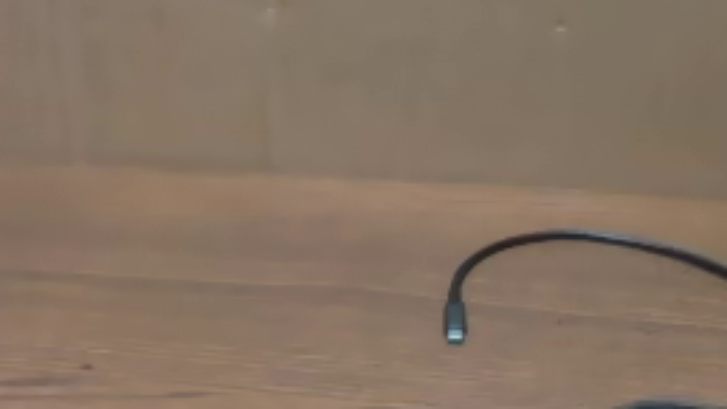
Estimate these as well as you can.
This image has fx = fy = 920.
* **nearest pick (the surface at (32, 52), the surface at (240, 390)):** the surface at (240, 390)
* **dist the surface at (32, 52) to the surface at (519, 368):** 42 centimetres
* **farther from viewpoint the surface at (280, 337) vs the surface at (198, 136):** the surface at (198, 136)
* **the surface at (66, 201) z distance from camera:** 61 centimetres
* **range to the surface at (519, 368):** 43 centimetres
* **the surface at (381, 63) camera distance:** 61 centimetres
